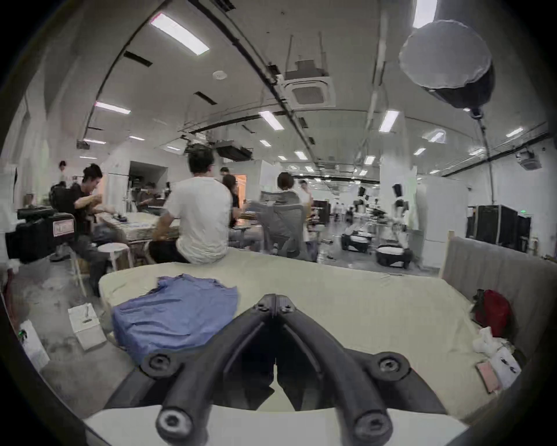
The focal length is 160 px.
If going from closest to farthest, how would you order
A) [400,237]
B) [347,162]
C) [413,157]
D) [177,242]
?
[177,242] → [400,237] → [413,157] → [347,162]

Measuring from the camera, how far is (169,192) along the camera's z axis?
197.48 inches

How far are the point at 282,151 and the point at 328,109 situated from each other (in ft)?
11.23

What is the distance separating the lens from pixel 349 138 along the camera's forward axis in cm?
670.1

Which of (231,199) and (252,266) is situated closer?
(252,266)

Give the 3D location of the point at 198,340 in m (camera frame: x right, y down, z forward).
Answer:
(-0.243, 0.353, 0.379)

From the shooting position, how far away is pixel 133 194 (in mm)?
3649

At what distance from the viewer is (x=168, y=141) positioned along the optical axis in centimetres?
591.1

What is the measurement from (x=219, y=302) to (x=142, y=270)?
57.3 centimetres

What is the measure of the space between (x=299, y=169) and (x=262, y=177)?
90.49 inches

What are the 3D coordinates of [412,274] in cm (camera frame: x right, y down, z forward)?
(223.2, 84.4, 206.3)

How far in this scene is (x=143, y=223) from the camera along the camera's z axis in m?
1.62

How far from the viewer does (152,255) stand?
40.25 inches

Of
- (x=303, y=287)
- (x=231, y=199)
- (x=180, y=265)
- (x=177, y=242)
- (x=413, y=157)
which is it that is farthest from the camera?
(x=413, y=157)

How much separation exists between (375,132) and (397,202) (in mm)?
5054

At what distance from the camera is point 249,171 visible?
7391mm

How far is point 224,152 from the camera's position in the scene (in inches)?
264.31

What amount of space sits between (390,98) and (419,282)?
6080 mm

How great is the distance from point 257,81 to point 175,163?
491.3cm

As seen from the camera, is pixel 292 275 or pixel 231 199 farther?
pixel 231 199

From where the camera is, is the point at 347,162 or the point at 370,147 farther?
the point at 347,162

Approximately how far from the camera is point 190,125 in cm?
588.8

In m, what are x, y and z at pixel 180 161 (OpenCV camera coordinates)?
(-4.525, -2.878, 6.424)
